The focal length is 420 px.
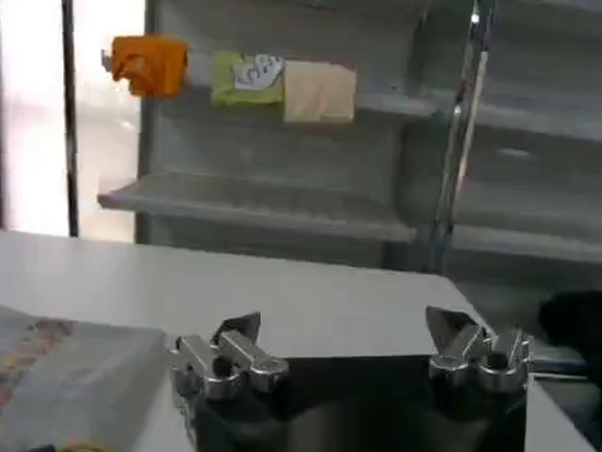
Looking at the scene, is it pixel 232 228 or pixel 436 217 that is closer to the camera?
pixel 436 217

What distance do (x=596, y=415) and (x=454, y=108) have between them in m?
0.955

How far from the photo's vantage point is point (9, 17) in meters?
1.700

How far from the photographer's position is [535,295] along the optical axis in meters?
1.572

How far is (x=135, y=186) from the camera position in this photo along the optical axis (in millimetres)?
1337

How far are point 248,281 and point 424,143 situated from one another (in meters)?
1.002

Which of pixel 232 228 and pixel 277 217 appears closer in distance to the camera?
pixel 277 217

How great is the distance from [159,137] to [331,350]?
129.0cm

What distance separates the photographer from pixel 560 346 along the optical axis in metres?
1.309

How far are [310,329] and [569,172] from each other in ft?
4.925

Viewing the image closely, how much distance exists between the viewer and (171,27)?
1476mm

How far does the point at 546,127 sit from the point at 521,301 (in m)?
0.740

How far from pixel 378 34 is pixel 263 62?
553mm

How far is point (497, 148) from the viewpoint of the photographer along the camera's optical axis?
149.2cm

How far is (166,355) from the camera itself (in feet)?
1.305

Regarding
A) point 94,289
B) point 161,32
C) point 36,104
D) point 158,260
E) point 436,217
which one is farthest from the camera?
point 36,104

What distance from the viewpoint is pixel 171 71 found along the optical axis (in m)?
1.113

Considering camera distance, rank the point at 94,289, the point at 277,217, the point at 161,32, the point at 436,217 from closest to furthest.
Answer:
1. the point at 94,289
2. the point at 436,217
3. the point at 277,217
4. the point at 161,32

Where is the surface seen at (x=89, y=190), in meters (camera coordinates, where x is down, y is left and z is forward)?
(-0.145, 0.869, 1.801)

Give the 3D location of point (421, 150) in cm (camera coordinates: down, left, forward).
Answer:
(-26.0, -41.5, 141.0)

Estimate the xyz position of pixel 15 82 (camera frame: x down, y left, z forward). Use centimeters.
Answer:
(-56.4, 112.3, 175.2)

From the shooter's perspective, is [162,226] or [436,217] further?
[162,226]

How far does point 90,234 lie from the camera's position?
1843 mm
